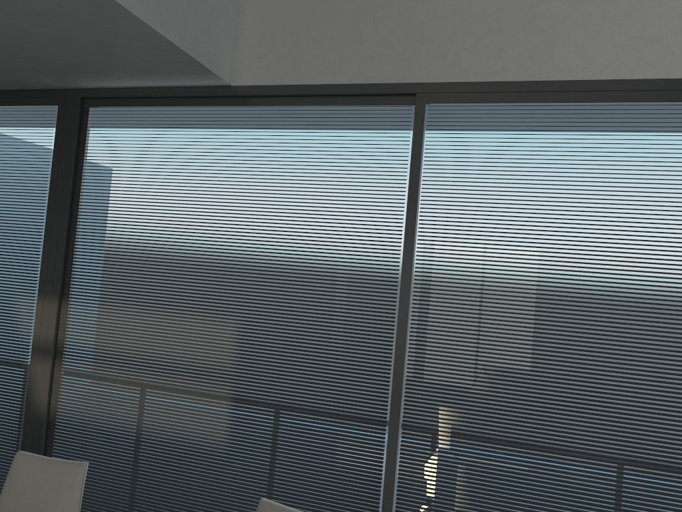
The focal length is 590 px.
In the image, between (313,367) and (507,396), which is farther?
(313,367)

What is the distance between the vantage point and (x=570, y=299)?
2.53 m

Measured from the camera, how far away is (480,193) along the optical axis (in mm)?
2666

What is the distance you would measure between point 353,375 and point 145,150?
1663 mm

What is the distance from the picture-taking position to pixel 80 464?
225 centimetres

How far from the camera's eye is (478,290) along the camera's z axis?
264cm

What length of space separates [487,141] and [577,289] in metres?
0.76

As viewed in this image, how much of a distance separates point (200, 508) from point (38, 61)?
93.8 inches

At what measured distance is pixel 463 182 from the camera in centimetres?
268

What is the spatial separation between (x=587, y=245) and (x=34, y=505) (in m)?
2.43

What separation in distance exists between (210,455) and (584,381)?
5.93 ft

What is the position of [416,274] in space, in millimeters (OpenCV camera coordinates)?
(349, 85, 2726)

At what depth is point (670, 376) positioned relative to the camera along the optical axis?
2.40 m

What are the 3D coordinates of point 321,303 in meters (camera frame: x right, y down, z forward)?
(-0.09, 0.23, 2.84)

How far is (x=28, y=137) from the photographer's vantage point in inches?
136

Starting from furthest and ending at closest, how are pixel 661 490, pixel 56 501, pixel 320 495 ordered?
pixel 320 495 → pixel 661 490 → pixel 56 501

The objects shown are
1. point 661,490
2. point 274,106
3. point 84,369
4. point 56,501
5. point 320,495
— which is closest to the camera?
point 56,501

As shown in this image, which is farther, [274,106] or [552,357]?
[274,106]

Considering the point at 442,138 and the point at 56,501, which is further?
the point at 442,138

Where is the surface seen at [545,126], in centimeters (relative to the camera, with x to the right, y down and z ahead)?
(90, -57, 260)

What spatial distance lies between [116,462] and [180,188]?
149 cm

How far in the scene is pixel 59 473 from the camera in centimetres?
225

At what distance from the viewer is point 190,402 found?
9.90 feet
